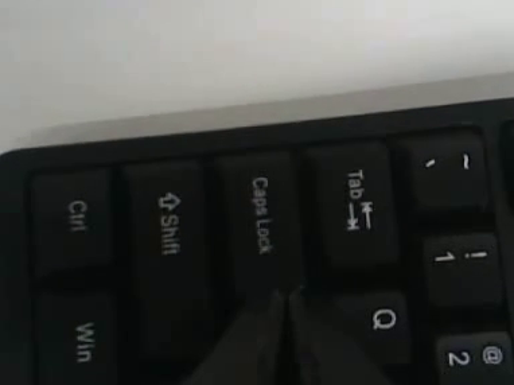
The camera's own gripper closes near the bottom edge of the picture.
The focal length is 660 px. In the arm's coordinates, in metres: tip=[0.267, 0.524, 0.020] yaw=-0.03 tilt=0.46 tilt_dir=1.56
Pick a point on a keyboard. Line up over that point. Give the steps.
Keyboard: pixel (474, 233)
Where the gripper would land: (283, 349)
Offset right in the image ≈ 0.036 m
Offset up in the image ≈ 0.025 m
Image right, in the arm's axes = (cos(yaw), sin(yaw)) = (cos(-0.03), sin(-0.03)) = (1.000, -0.030)
Image up, in the arm's axes = (-sin(yaw), cos(yaw)) = (0.030, 1.000)
Move = offset right * image right + offset up * image up = 0.036 * (1.000, -0.030) + 0.025 * (0.030, 1.000) = (0.037, 0.024) m
Target = tip + move = (0.267, 0.524) + (0.037, 0.024) = (0.304, 0.548) m
Length of the move = sqrt(0.037^2 + 0.024^2) = 0.044 m
Lined up already (within 0.02 m)? 0.044 >= 0.02, so no
